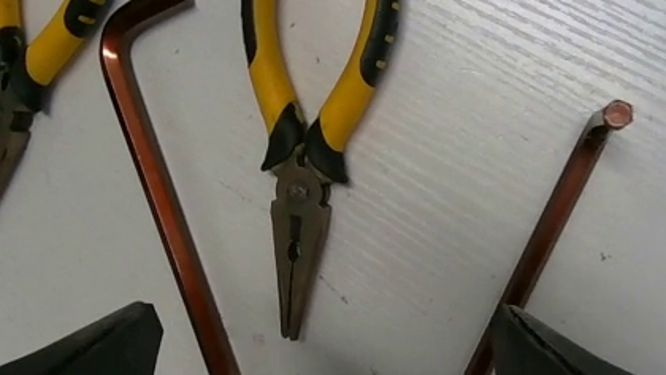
Question: Measuring sideways from the thin coppery L-shaped hex key located at column 616, row 116, which edge of the frame, right or left, could a ruler reach only in the longest distance?
Answer: left

Question: If the thin coppery L-shaped hex key located at column 616, row 116 were pulled directly toward the pliers located at column 303, row 153, would it move to the left or right in the image?
Answer: left

